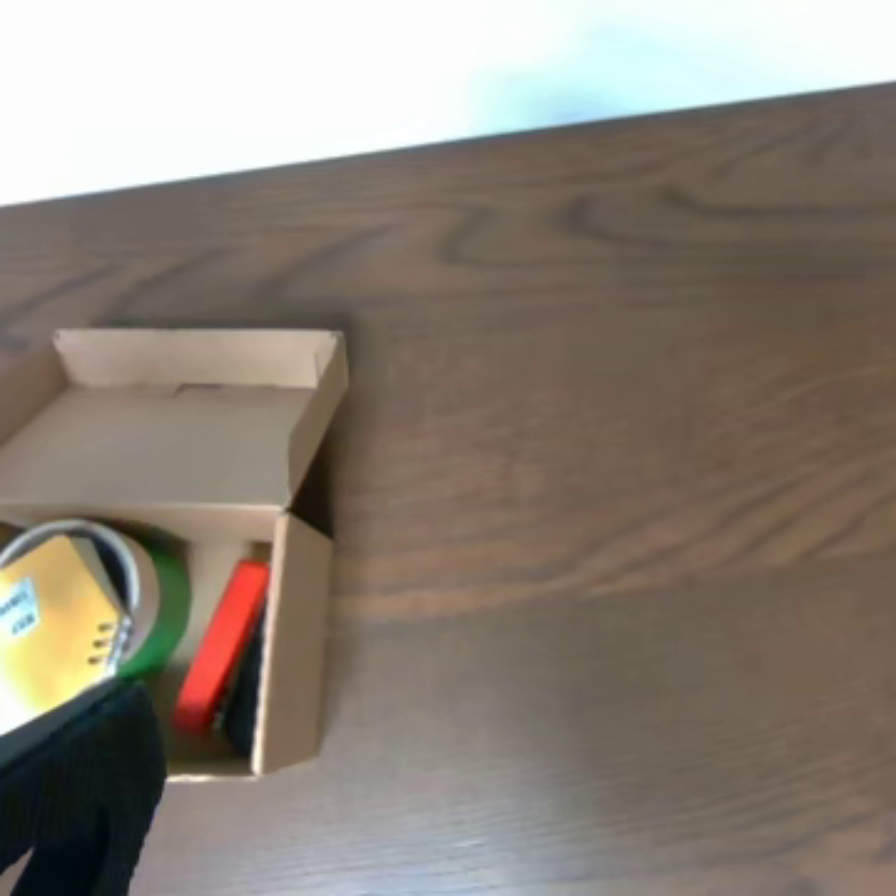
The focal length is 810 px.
**tool tip to the notepad, distance please
A: 16.6 in B: 24.0 in**
A

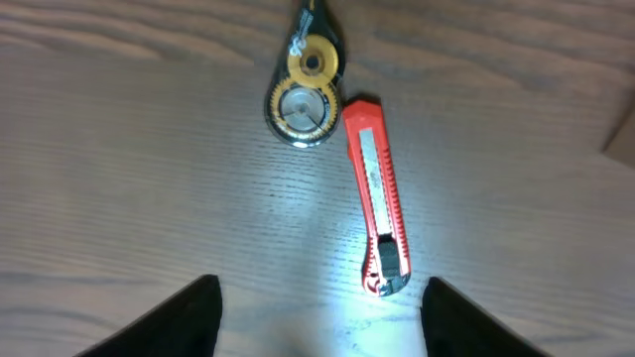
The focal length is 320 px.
**tool tip to the red box cutter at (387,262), distance please
A: 3.1 in B: 1.7 in C: 5.6 in D: 10.1 in**
C

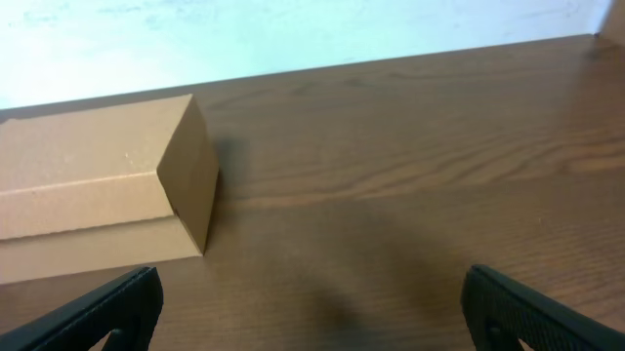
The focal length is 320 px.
**tool tip to the box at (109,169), distance please
A: 17.0 in B: 3.9 in C: 8.1 in**
C

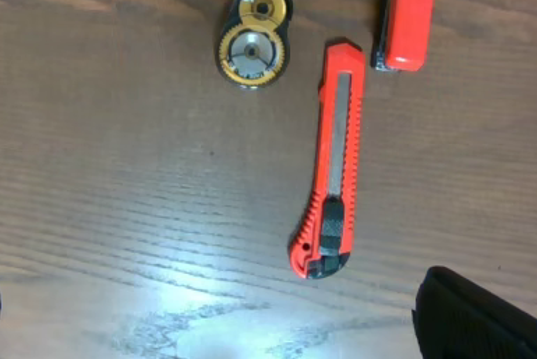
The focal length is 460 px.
**tool tip to the red box cutter at (322,239), distance please
A: 5.3 in B: 8.0 in**
B

